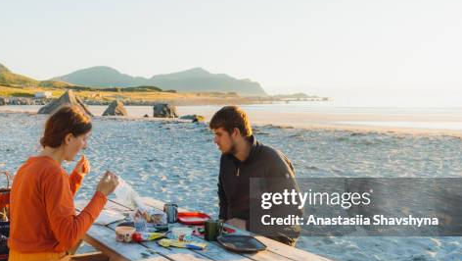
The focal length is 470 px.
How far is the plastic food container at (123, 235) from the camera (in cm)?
310.9
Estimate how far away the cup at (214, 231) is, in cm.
316.8
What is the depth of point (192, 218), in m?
3.750
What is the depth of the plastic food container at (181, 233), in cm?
326.0
